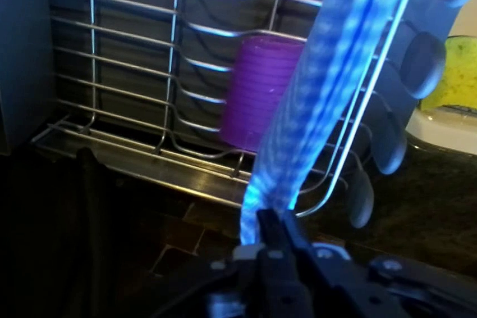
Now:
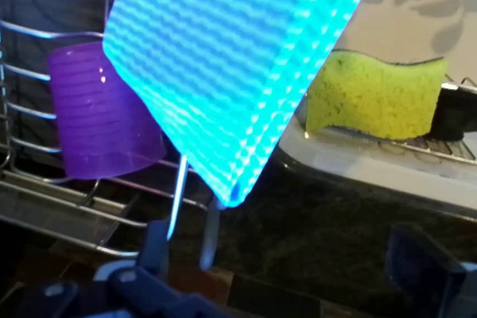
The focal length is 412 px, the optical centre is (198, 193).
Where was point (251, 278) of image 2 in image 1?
[361, 245]
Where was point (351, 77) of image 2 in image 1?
[470, 60]
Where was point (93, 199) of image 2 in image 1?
[239, 172]
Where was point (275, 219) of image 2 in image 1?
[391, 190]
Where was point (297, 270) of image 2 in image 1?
[407, 237]
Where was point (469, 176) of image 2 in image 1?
out of view
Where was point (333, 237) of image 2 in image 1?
[446, 206]
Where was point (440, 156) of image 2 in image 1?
out of view
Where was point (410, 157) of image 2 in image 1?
out of view
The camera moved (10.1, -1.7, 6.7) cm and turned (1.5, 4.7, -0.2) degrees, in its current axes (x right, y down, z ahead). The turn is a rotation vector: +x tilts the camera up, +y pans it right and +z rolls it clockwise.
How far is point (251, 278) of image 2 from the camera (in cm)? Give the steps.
Match in image 1: (361, 245)
Lens distortion: small
With the camera's turn undone = (361, 245) rotated by (-1.5, -4.7, 0.2) degrees = (323, 255)
Parallax in x = 323 − 251 = 72 px
Pixels from centre = 323 − 198 = 125 px
Depth = (focal length × move right − pixels from centre × move ahead) ÷ parallax = (412 × 10.1 − 125 × 6.7) ÷ 72 = (4161.2 − 837.5) ÷ 72 = 3323.7 ÷ 72 = 46.2 cm
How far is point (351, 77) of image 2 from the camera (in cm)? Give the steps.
Match in image 1: (470, 60)
Lens distortion: small
With the camera's turn undone = (470, 60) rotated by (-1.5, -4.7, 0.2) degrees = (422, 79)
Parallax in x = 422 − 351 = 71 px
Pixels from centre = 422 − 198 = 224 px
Depth = (focal length × move right − pixels from centre × move ahead) ÷ parallax = (412 × 10.1 − 224 × 6.7) ÷ 71 = (4161.2 − 1500.8) ÷ 71 = 2660.4 ÷ 71 = 37.5 cm
